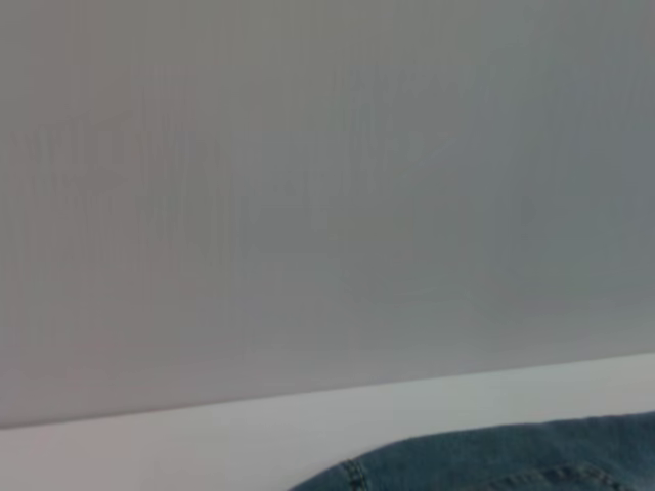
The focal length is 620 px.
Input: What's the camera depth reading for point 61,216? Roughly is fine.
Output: approximately 359 mm
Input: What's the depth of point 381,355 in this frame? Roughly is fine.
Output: approximately 462 mm
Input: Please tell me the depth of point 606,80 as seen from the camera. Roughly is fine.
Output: approximately 413 mm
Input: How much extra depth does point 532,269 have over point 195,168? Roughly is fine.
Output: approximately 96 mm
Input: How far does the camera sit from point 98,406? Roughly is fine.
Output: approximately 420 mm
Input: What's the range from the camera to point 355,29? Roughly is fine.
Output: approximately 356 mm
